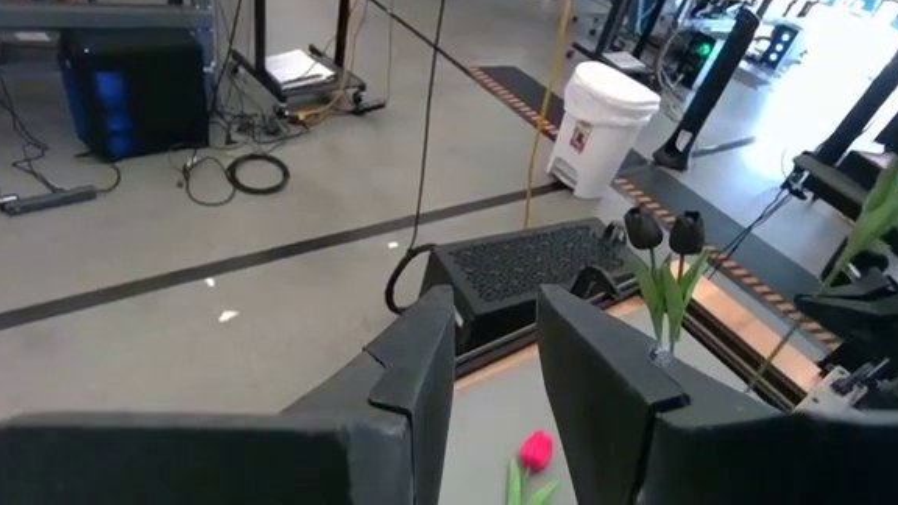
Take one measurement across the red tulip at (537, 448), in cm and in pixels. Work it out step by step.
Real span ≈ 4.3 cm
Edge pixels: (526, 466), (547, 435)
Apparent span = √((547 − 526)² + (466 − 435)²) = 37 px
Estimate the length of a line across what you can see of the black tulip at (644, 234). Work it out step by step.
Real span ≈ 4.8 cm
Edge pixels: (632, 208), (652, 249)
Apparent span = √((652 − 632)² + (249 − 208)²) = 46 px
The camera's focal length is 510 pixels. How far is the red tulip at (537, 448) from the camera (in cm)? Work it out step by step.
Distance from the camera = focal length × real span ÷ apparent span = 510 × 4.3 ÷ 37 = 59.3 cm
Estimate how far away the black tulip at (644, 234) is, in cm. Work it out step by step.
Distance from the camera = focal length × real span ÷ apparent span = 510 × 4.8 ÷ 46 = 53.2 cm
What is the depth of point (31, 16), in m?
1.86
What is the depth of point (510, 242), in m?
1.39
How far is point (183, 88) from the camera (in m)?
2.12
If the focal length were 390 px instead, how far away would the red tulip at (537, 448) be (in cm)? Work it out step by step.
Distance from the camera = focal length × real span ÷ apparent span = 390 × 4.3 ÷ 37 = 45.3 cm
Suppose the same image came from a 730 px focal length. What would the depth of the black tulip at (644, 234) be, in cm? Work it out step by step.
Distance from the camera = focal length × real span ÷ apparent span = 730 × 4.8 ÷ 46 = 76.2 cm
